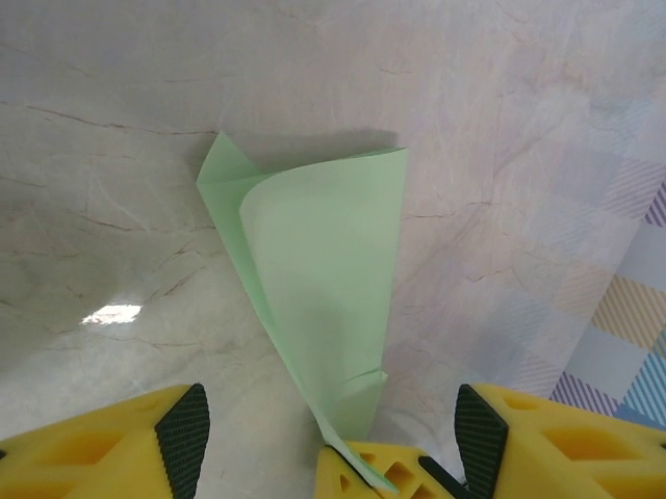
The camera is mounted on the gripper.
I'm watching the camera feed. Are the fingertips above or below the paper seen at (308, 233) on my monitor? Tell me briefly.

The fingertips appear below the paper seen at (308, 233) in the shot.

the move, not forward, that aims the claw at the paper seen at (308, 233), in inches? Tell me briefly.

0.3 in to the left and 0.7 in up, then it's aligned.

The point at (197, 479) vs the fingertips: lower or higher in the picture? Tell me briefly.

The point at (197, 479) is lower in the picture.

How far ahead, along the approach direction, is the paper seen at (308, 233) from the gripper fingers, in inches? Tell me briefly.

2.3 in.

